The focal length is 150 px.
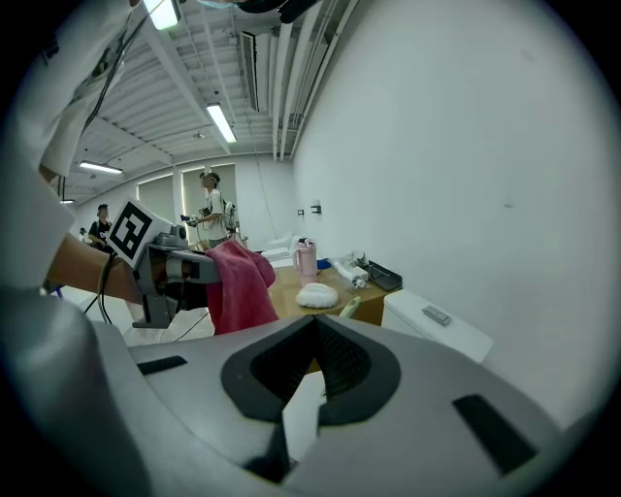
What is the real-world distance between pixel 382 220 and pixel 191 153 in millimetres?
4649

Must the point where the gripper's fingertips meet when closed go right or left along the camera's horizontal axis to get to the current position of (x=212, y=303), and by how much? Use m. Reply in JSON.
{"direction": "left", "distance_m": 0.126}

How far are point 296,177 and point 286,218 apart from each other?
3.520 ft

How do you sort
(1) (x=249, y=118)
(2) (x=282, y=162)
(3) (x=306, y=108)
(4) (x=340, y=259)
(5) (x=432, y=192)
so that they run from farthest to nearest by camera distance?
(2) (x=282, y=162), (1) (x=249, y=118), (3) (x=306, y=108), (4) (x=340, y=259), (5) (x=432, y=192)

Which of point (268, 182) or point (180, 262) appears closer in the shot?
point (180, 262)

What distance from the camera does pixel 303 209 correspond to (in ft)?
9.07

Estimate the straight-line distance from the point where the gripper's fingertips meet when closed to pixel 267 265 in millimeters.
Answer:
128

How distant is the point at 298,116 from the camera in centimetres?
189.6

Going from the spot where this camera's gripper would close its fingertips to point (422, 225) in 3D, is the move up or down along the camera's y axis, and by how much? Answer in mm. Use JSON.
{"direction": "up", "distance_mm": 123}

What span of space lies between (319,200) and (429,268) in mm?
1447

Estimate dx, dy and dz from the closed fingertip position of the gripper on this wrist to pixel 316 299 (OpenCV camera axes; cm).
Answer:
(1.7, 17.2, 45.6)

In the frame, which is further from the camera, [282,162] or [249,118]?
[282,162]

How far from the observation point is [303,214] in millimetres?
2814

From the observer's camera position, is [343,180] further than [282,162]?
No

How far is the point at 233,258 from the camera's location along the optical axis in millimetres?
168

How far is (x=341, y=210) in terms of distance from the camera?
3.973 feet

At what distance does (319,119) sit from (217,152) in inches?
120.98

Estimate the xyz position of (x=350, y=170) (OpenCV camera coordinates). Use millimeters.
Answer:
(262, -525, 966)

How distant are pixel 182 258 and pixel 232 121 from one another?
9.981ft

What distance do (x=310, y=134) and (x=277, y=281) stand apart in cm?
199.9

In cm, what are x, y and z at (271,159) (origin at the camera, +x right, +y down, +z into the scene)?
(-112.1, -218.3, 340.8)

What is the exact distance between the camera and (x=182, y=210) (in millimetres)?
3128

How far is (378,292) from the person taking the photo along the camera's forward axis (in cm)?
63.4

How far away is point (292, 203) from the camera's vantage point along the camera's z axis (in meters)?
3.63

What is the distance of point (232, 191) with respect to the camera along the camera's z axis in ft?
11.06

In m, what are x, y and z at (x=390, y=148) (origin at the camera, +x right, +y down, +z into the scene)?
(0.364, -0.456, 0.576)

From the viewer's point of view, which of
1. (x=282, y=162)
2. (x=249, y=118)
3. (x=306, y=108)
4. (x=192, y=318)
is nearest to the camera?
(x=192, y=318)
